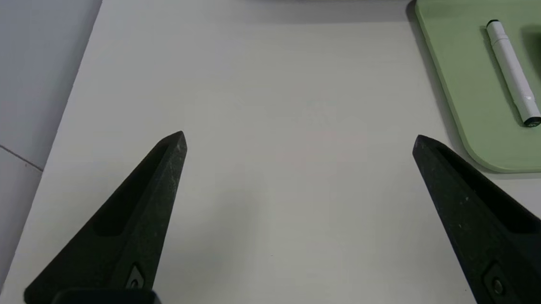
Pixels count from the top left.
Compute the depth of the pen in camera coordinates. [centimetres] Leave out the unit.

33.7

